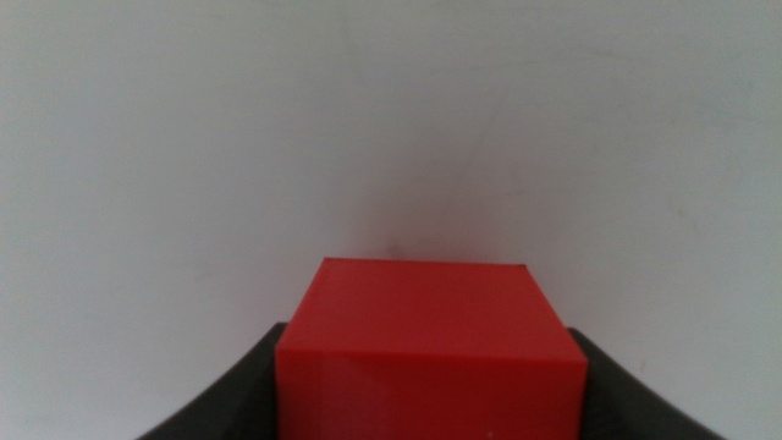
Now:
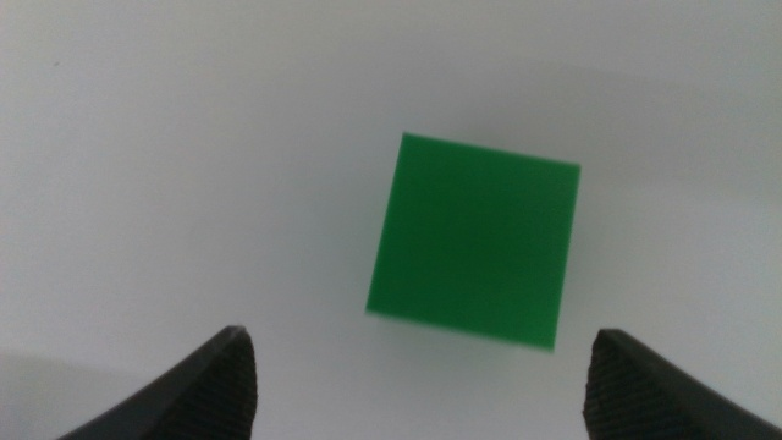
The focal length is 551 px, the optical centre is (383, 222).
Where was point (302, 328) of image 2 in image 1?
out of view
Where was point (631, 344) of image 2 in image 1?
on the gripper
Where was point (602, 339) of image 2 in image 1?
on the gripper
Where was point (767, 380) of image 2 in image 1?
out of view
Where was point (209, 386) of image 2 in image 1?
on the gripper
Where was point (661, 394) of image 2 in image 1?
on the gripper
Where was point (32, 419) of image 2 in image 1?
out of view
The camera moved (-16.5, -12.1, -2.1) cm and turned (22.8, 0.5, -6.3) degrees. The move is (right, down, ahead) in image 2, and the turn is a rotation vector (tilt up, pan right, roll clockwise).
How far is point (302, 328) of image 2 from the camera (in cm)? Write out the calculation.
Same point in image 1: out of view, so can't triangulate
Estimated depth ~ 20.0 cm
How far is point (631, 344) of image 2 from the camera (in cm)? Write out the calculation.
Same point in image 1: it moves with the camera, so can't triangulate
Estimated depth ~ 10.9 cm
